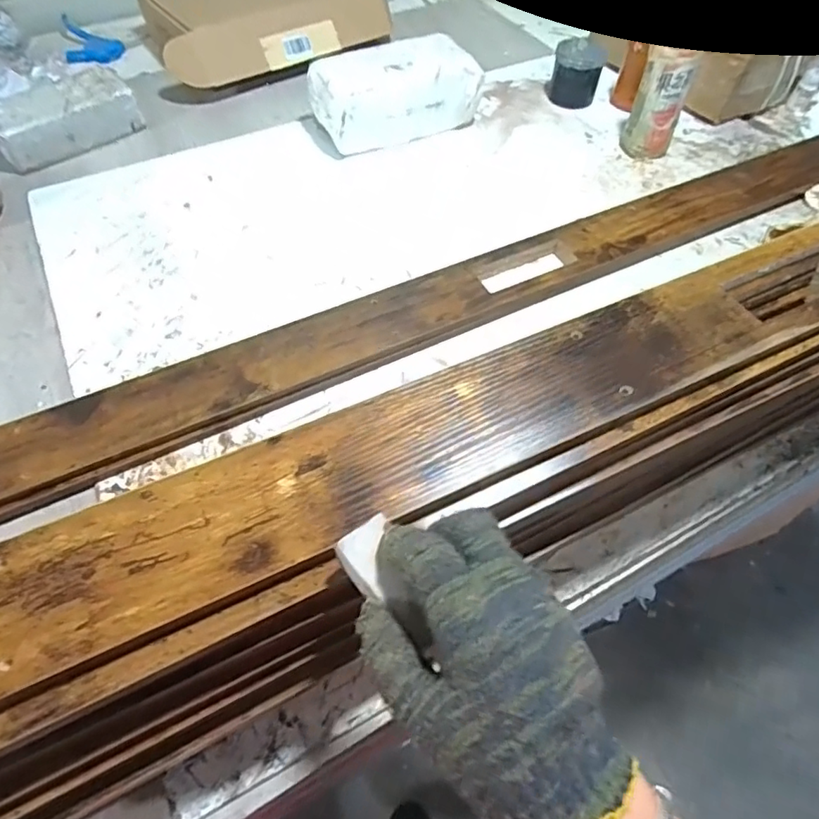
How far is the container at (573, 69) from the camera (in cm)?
92.4
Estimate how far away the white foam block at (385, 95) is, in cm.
84.4
